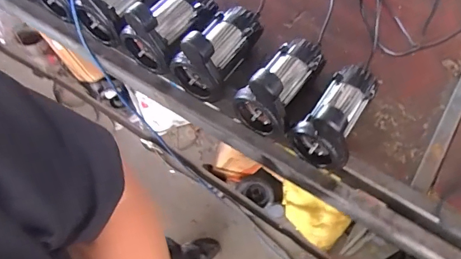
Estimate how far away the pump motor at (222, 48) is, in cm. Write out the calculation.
Opposite edges: (242, 7), (185, 90)
True span ≈ 21.3 cm
Apparent span = √((242 − 185)² + (90 − 7)²) = 101 px
Focal length ≈ 380 px
Depth = focal length × true span ÷ apparent span = 380 × 21.3 ÷ 101 = 80.1 cm
